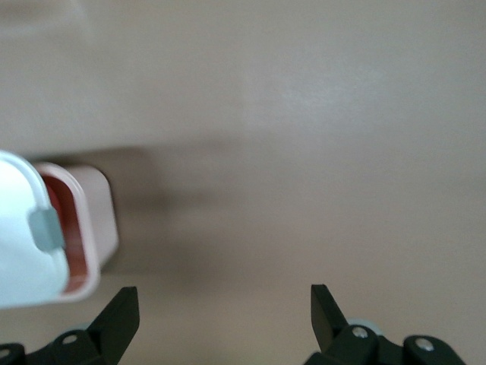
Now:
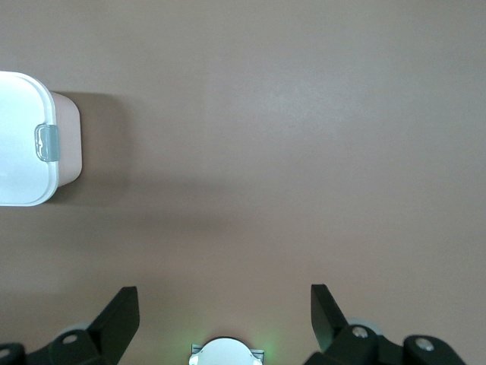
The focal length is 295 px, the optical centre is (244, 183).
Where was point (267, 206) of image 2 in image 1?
[323, 261]
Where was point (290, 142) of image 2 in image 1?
[344, 191]
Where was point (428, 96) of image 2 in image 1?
out of view
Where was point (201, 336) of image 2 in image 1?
out of view
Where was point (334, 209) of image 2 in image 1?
[398, 258]
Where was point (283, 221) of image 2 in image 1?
[341, 275]
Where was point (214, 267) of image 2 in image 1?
[269, 327]
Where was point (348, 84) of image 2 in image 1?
[409, 120]
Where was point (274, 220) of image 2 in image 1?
[331, 274]
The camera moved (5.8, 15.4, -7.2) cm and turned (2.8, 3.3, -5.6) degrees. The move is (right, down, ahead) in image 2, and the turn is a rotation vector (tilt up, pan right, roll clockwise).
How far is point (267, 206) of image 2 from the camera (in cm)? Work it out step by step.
Match in image 1: (323, 261)
Lens distortion: small
With the camera's turn undone = (323, 261) rotated by (-2.8, -3.3, 5.6) degrees = (297, 282)
Disparity in y = 282 − 206 = 76 px
Pixels from centre = 282 − 183 = 99 px
Depth = (focal length × move down − pixels from centre × move ahead) ÷ disparity = (295 × 15.4 − 99 × (-7.2)) ÷ 76 = (4543 − (-712.8)) ÷ 76 = 5255.8 ÷ 76 = 69.2 cm
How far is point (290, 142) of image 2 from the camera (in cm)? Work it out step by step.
Match in image 1: (344, 191)
Lens distortion: small
With the camera's turn undone = (344, 191) rotated by (-2.8, -3.3, 5.6) degrees = (324, 214)
Disparity in y = 214 − 142 = 72 px
Pixels from centre = 214 − 183 = 31 px
Depth = (focal length × move down − pixels from centre × move ahead) ÷ disparity = (295 × 15.4 − 31 × (-7.2)) ÷ 72 = (4543 − (-223.2)) ÷ 72 = 4766.2 ÷ 72 = 66.2 cm
